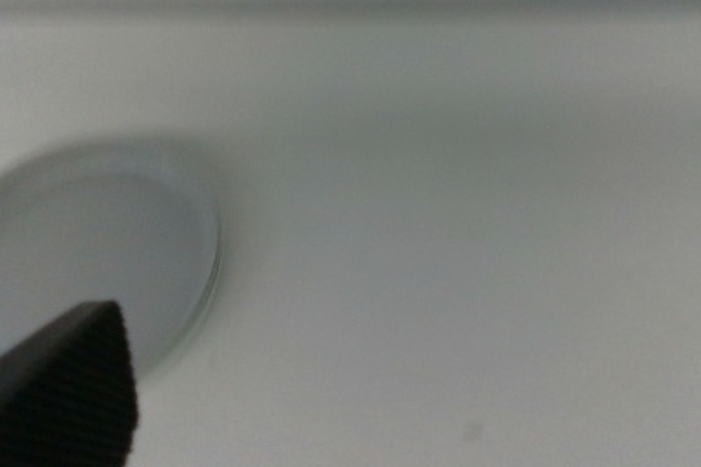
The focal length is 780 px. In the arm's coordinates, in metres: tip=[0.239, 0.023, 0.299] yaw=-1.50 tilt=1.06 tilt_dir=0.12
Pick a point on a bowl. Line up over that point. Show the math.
Bowl: pixel (56, 268)
Going straight down, the gripper lands: below the picture
Gap right in the picture: about -0.251 m
Gap up in the picture: about 0.215 m
Picture right, in the arm's axes = (cos(yaw), sin(yaw)) = (cos(-1.50), sin(-1.50)) = (0.071, -0.997)
Picture up, in the arm's axes = (-sin(yaw), cos(yaw)) = (0.997, 0.071)
Move = gap right * picture right + gap up * picture up = -0.251 * (0.071, -0.997) + 0.215 * (0.997, 0.071) = (0.197, 0.266) m
Target = tip + move = (0.239, 0.023) + (0.197, 0.266) = (0.436, 0.289) m
Length of the move = sqrt(0.197^2 + 0.266^2) = 0.331 m
Lined up to begin with (within 0.02 m)? 0.331 >= 0.02, so no
